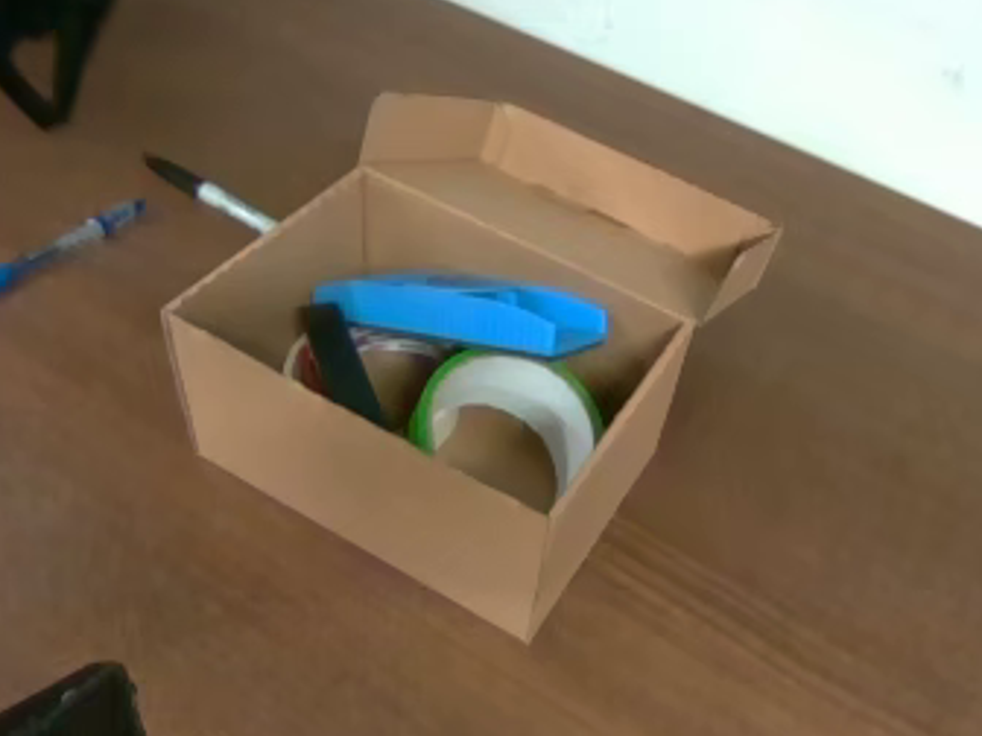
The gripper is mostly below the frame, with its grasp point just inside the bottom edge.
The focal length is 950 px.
Estimate the distance between the camera and the white tape roll located at (527, 386). Use centimetres.
About 46.0 centimetres
Based on this wrist cam shot, is the white tape roll located at (527, 386) left of where the TCP is now? True or false?
True
